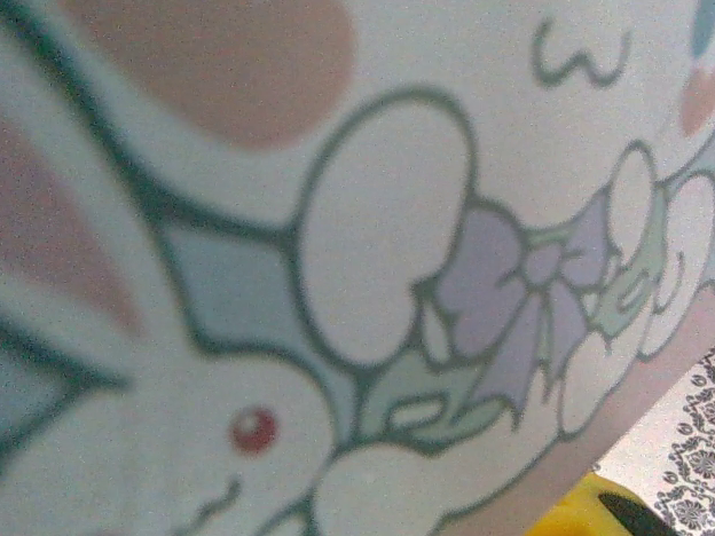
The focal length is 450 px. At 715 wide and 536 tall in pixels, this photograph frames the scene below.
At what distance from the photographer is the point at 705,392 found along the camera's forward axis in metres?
0.531

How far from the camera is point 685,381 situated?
0.542 metres

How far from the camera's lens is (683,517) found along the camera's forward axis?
0.513 meters

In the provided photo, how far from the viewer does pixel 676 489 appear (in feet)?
1.709

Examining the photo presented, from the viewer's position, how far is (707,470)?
0.512 meters
